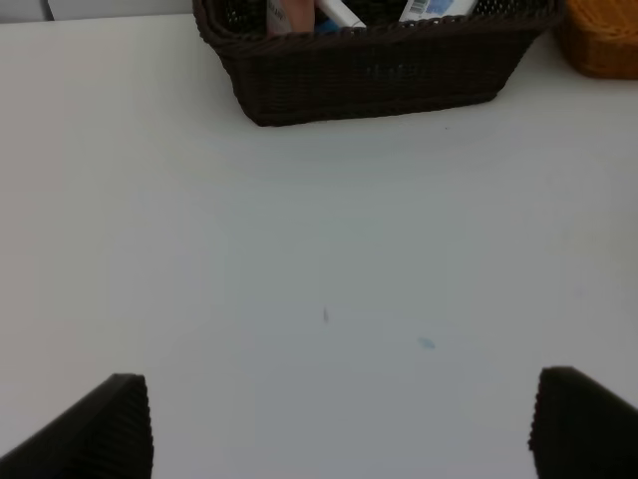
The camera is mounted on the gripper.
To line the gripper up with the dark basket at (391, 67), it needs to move 2.0in right.
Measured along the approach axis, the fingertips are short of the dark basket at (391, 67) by 14.8in.
